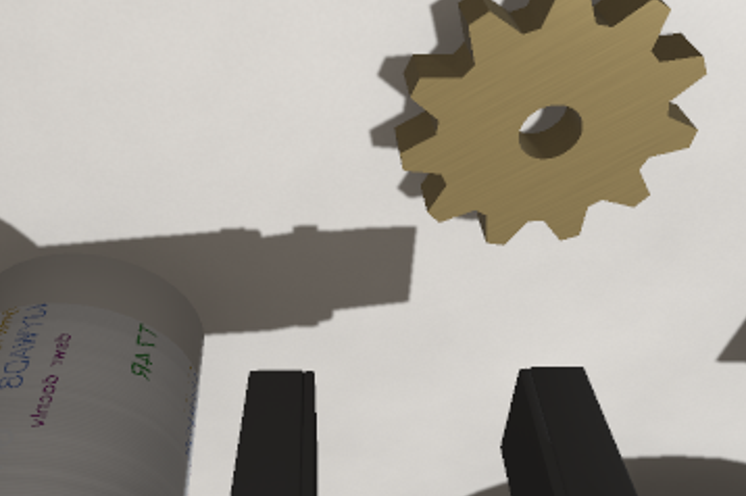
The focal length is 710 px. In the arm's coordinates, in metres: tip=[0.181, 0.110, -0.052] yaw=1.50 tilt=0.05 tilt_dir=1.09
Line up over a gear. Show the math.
Gear: at (534, 76)
Spot straight below the gripper: (386, 258)
Offset right in the image ~ 0.023 m
Offset up in the image ~ 0.049 m
Image right, in the arm's axes = (cos(yaw), sin(yaw)) = (cos(1.50), sin(1.50)) = (0.071, 0.997)
Image up, in the arm's axes = (-sin(yaw), cos(yaw)) = (-0.997, 0.071)
Move = offset right * image right + offset up * image up = 0.023 * (0.071, 0.997) + 0.049 * (-0.997, 0.071) = (-0.047, 0.026) m
Goal = tip + move = (0.181, 0.110) + (-0.047, 0.026) = (0.134, 0.136) m
Distance to move = sqrt((-0.047)**2 + 0.026**2) = 0.054 m
Lined up before the move (within 0.02 m)? 0.054 >= 0.02, so no
